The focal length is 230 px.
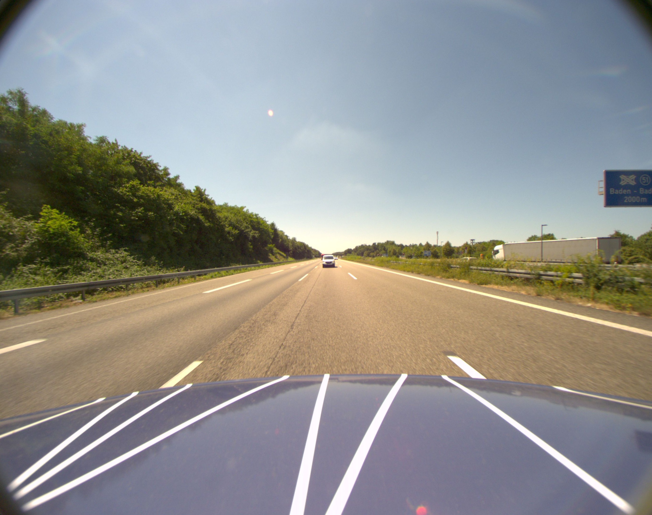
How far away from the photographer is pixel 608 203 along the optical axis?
1831 centimetres

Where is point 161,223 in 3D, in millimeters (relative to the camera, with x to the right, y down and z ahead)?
(-14293, -3141, 19732)

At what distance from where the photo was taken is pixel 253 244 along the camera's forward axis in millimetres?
46481

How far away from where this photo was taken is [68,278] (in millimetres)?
10928

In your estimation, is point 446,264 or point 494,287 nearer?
point 494,287

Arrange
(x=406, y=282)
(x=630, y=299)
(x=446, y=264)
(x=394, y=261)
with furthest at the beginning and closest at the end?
(x=394, y=261)
(x=446, y=264)
(x=406, y=282)
(x=630, y=299)

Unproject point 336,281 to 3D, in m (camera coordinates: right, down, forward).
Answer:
(0.64, 1.39, 15.33)

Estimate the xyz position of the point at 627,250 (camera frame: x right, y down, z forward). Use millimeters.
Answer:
(44592, -1371, 34040)

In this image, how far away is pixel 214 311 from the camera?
7339mm

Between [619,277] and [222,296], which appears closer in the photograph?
[619,277]

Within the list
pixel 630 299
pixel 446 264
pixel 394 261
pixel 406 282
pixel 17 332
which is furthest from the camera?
pixel 394 261

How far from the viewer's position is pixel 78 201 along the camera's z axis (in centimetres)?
1690

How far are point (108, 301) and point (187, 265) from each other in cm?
1238

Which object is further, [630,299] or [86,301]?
[86,301]

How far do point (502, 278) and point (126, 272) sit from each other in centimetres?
2133

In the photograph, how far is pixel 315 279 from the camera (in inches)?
653

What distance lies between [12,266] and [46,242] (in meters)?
2.40

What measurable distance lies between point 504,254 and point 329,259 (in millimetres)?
31921

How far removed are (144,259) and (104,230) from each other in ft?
11.3

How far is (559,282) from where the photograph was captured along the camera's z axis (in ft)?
26.2

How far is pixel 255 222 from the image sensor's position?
5045 centimetres

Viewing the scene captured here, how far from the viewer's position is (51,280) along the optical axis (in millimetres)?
10287

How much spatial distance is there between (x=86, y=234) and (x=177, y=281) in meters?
5.99
